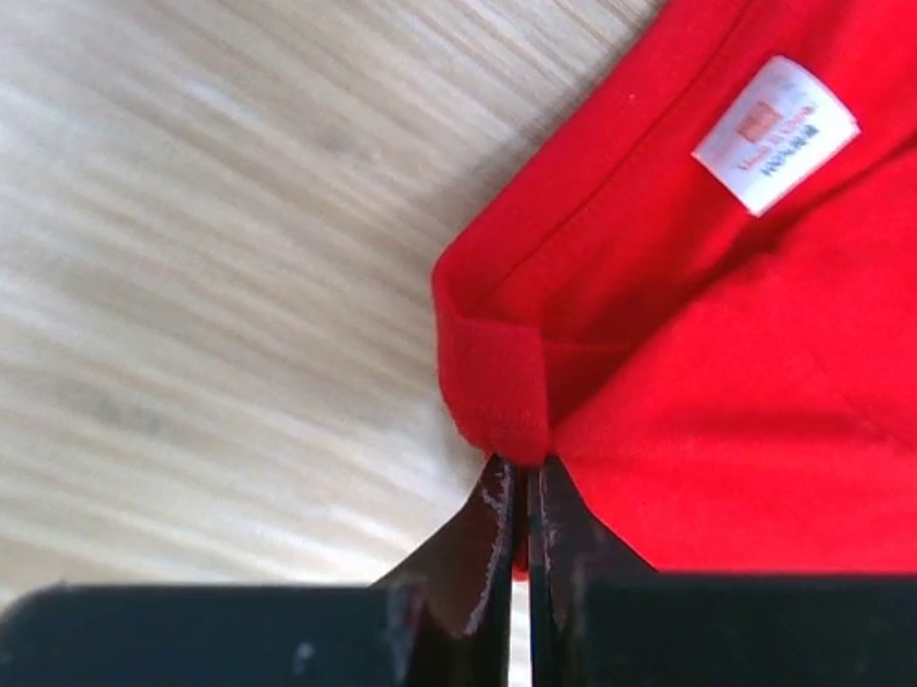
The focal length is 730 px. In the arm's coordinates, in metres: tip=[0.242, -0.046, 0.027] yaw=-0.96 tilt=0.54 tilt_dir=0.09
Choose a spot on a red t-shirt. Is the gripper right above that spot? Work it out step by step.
Red t-shirt: pixel (870, 376)
Spot straight below the gripper: (515, 447)
Offset right in the image ≈ 0.094 m
Offset up in the image ≈ 0.004 m
Image right, in the arm's axes = (cos(yaw), sin(yaw)) = (cos(-0.96), sin(-0.96)) = (0.574, -0.819)
Image up, in the arm's axes = (-sin(yaw), cos(yaw)) = (0.819, 0.574)
Move = offset right * image right + offset up * image up = 0.094 * (0.574, -0.819) + 0.004 * (0.819, 0.574) = (0.057, -0.075) m
Goal = tip + move = (0.242, -0.046) + (0.057, -0.075) = (0.299, -0.121) m
Length of the move = sqrt(0.057^2 + (-0.075)^2) = 0.094 m
Lined up (within 0.02 m)? 0.094 >= 0.02, so no
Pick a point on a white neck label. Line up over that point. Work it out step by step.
White neck label: pixel (785, 126)
Spot straight below the gripper: (515, 447)
Offset right in the image ≈ 0.054 m
Offset up in the image ≈ 0.066 m
Image right, in the arm's axes = (cos(yaw), sin(yaw)) = (cos(-0.96), sin(-0.96)) = (0.574, -0.819)
Image up, in the arm's axes = (-sin(yaw), cos(yaw)) = (0.819, 0.574)
Move = offset right * image right + offset up * image up = 0.054 * (0.574, -0.819) + 0.066 * (0.819, 0.574) = (0.085, -0.006) m
Goal = tip + move = (0.242, -0.046) + (0.085, -0.006) = (0.327, -0.052) m
Length of the move = sqrt(0.085^2 + (-0.006)^2) = 0.085 m
Already lined up (within 0.02 m)? 0.085 >= 0.02, so no
